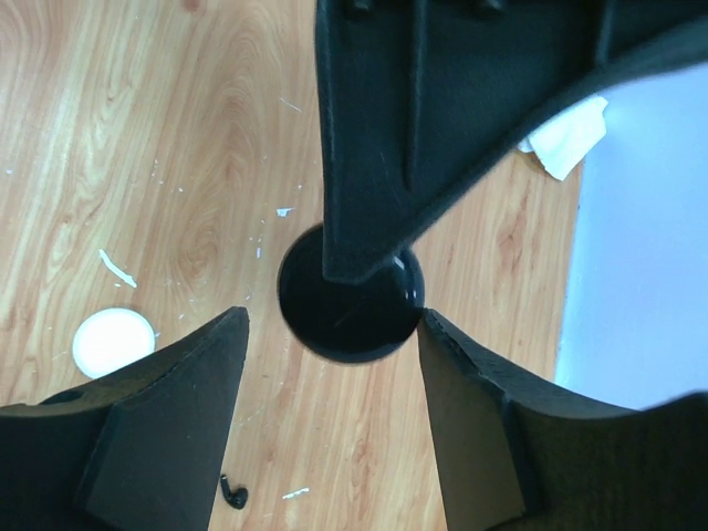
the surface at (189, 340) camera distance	111 mm.
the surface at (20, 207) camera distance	268 mm.
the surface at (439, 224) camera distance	485 mm.
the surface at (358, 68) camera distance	102 mm.
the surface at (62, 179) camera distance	280 mm.
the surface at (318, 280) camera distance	139 mm.
